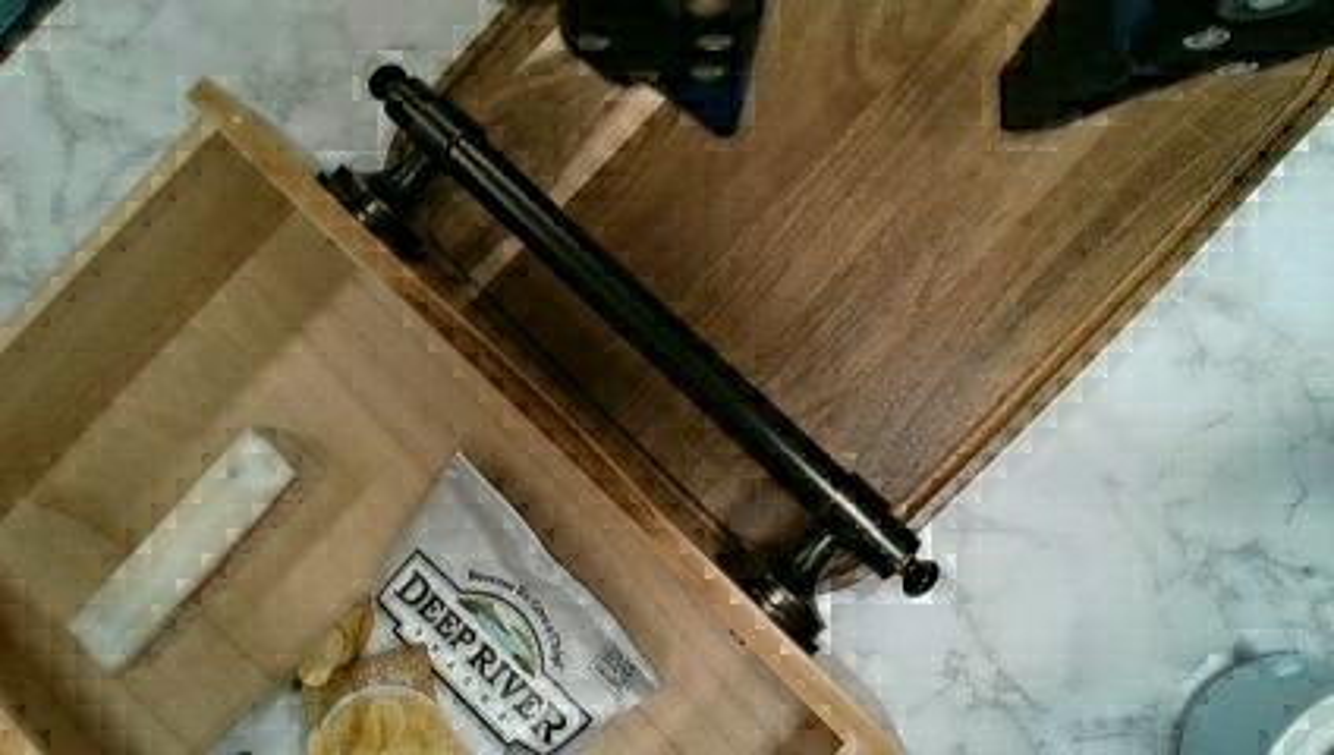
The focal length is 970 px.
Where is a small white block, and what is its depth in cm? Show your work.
Pixel: (180, 552)
Opposite edges: (162, 520), (216, 569)
Apparent size = √((216 − 162)² + (569 − 520)²) = 73 px
Real size ≈ 3.0 cm
Depth = focal length × real size / apparent size = 970 × 3.0 / 73 = 39.9 cm
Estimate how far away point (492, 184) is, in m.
0.390
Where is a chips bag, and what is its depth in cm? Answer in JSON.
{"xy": [486, 646], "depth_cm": 39.6}
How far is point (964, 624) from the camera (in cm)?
44.1
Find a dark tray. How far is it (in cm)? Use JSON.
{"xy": [945, 268], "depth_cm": 44.0}
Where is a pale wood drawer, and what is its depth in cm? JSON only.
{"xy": [190, 363], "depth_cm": 45.2}
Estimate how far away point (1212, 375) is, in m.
0.441
